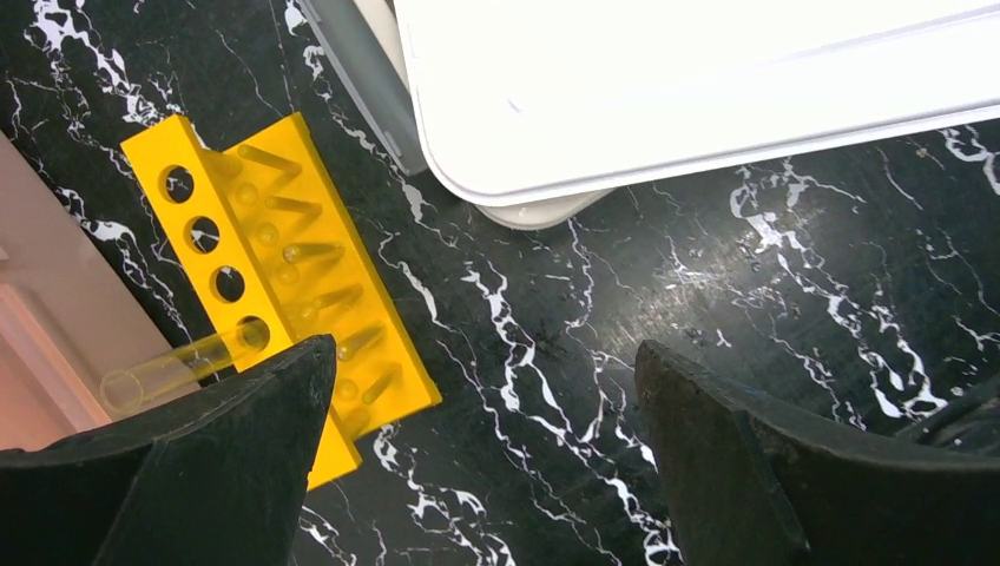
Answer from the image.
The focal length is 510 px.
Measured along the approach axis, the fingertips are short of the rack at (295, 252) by 12.1 centimetres.
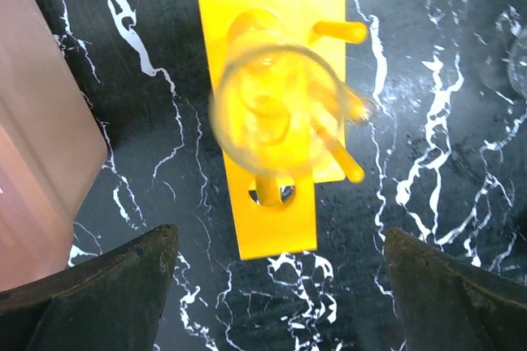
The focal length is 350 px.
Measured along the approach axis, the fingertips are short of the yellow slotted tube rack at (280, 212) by 1.5 centimetres.
